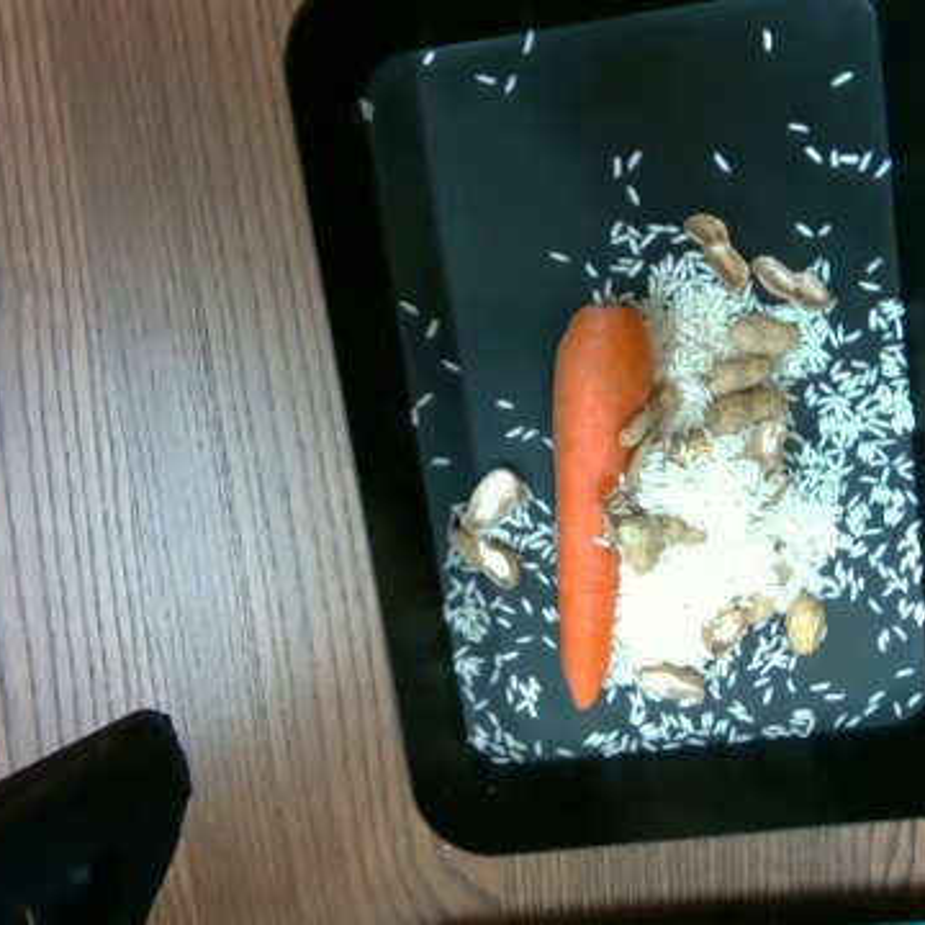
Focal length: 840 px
Say whether the arm needs to shift left or right to align with the black tray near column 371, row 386. Tell me briefly. -> The answer is left.
Looking at the image, how far left or right of the fingertips is the carrot? Tell me briefly. -> It comes to 0.005 m right.
How far past the fingertips, in the pointing direction, is the black tray? Tell me briefly. -> 0.195 m forward.
How far does the TCP still need to travel forward to reach the level of the carrot? Tell me briefly. -> Estimated 0.161 m.
